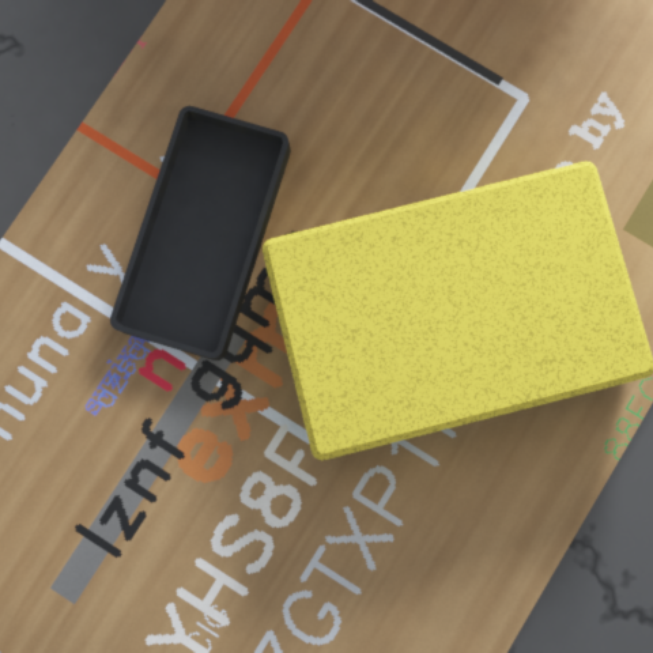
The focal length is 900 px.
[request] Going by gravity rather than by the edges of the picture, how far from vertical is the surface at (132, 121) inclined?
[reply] 90°
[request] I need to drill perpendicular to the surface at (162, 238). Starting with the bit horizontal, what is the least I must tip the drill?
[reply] 90°
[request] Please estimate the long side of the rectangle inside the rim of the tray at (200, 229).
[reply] 0.077 meters
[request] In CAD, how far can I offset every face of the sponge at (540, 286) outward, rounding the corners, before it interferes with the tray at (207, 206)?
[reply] 0.005 meters
